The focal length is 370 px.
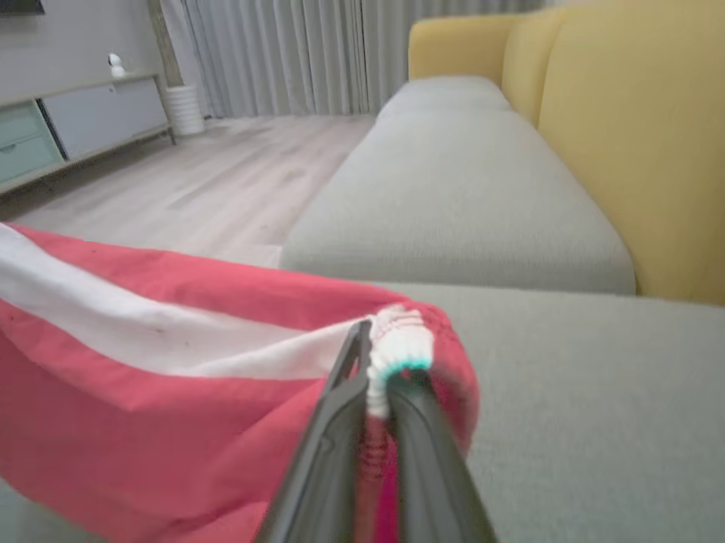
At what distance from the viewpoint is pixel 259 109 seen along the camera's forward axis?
3.840 m

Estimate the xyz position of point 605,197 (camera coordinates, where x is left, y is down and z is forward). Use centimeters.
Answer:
(-46.9, -14.4, 70.9)

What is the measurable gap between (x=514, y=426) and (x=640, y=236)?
48.1cm

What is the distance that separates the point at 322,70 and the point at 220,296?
3860 mm

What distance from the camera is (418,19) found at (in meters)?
3.173

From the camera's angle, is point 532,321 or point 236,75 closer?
point 532,321

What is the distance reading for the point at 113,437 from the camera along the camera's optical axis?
15.4 centimetres

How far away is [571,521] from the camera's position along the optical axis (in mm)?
192

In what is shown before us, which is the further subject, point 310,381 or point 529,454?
point 529,454

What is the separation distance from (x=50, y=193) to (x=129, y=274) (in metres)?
2.673

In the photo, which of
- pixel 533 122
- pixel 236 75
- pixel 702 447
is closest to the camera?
pixel 702 447

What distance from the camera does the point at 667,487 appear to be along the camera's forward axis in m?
0.204

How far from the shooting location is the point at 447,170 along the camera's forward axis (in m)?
0.770

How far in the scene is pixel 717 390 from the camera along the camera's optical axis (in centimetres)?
26.4

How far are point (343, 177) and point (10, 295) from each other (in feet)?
2.379

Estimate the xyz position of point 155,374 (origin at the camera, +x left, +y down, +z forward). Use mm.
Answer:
(83, 41, 148)

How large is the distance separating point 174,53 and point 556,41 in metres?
2.960

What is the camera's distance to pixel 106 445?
157 millimetres

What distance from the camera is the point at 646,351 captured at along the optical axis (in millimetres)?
305

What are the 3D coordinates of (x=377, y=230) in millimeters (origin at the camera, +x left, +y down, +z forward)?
(-25, -65, 604)

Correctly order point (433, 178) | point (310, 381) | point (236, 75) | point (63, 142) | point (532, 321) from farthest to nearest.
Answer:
point (236, 75), point (63, 142), point (433, 178), point (532, 321), point (310, 381)

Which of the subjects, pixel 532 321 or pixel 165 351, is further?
pixel 532 321

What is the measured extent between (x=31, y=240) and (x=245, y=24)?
159.21 inches
